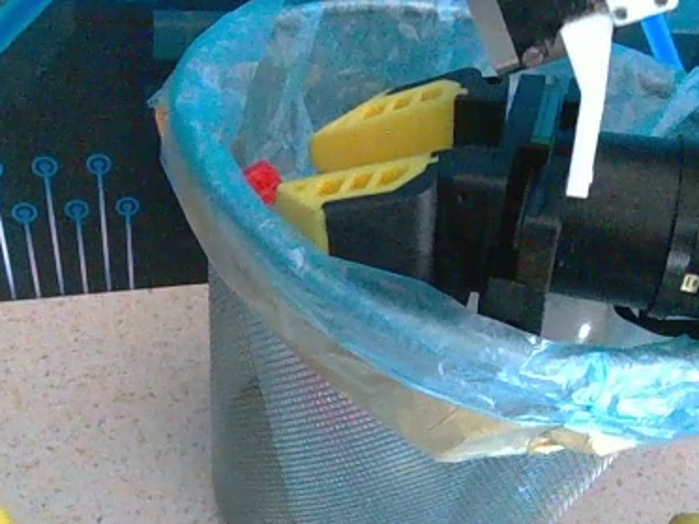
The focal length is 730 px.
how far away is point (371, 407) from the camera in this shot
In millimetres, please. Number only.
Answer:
247
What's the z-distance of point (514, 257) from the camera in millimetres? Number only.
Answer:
220
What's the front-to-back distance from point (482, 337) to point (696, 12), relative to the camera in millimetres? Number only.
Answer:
368
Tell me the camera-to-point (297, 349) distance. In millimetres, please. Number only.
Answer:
249
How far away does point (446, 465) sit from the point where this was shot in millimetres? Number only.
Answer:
284
